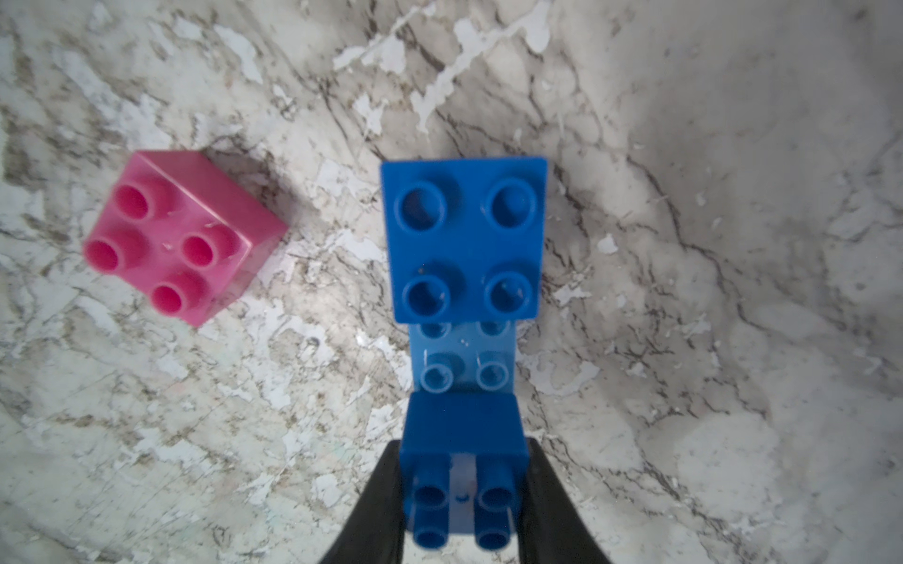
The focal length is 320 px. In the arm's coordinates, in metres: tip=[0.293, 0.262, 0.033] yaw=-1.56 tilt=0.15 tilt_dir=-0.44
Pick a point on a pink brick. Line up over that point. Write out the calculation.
Pink brick: pixel (174, 247)
Where the gripper would land: (455, 461)
Error right in the picture ≈ -0.072 m
Error up in the picture ≈ 0.059 m
Picture right, in the arm's axes = (cos(yaw), sin(yaw)) = (cos(-1.56), sin(-1.56)) = (0.011, -1.000)
Picture up, in the arm's axes = (-sin(yaw), cos(yaw)) = (1.000, 0.011)
Move = error right × picture right + error up × picture up = -0.072 × (0.011, -1.000) + 0.059 × (1.000, 0.011) = (0.058, 0.073) m
Goal = tip + move = (0.293, 0.262) + (0.058, 0.073) = (0.351, 0.335) m
Length of the move = √(0.058² + 0.073²) = 0.093 m
Lined up before moving (within 0.02 m)? 0.093 ≥ 0.02, so no
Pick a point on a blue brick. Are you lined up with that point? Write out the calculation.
Blue brick: pixel (462, 455)
Where the gripper would land: (455, 461)
Error right in the picture ≈ 0.000 m
Error up in the picture ≈ 0.019 m
Picture right, in the arm's axes = (cos(yaw), sin(yaw)) = (cos(-1.56), sin(-1.56)) = (0.011, -1.000)
Picture up, in the arm's axes = (-sin(yaw), cos(yaw)) = (1.000, 0.011)
Move = error right × picture right + error up × picture up = 0.000 × (0.011, -1.000) + 0.019 × (1.000, 0.011) = (0.019, 0.000) m
Goal = tip + move = (0.293, 0.262) + (0.019, 0.000) = (0.312, 0.262) m
Length of the move = √(0.019² + 0.000²) = 0.019 m
Lined up (within 0.02 m)? 0.019 < 0.02, so yes
